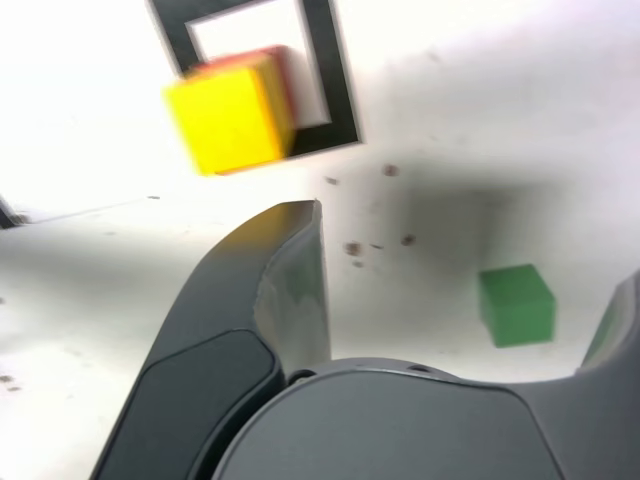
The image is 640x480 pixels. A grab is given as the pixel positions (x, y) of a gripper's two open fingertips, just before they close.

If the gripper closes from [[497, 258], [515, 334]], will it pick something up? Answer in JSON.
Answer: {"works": true}

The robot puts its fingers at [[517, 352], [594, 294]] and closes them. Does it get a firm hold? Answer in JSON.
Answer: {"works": false, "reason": "misses"}

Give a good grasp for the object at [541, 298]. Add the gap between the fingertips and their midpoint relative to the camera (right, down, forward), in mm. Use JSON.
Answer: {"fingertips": [[467, 317], [556, 287]], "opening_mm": 66, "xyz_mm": [145, 47, 291]}

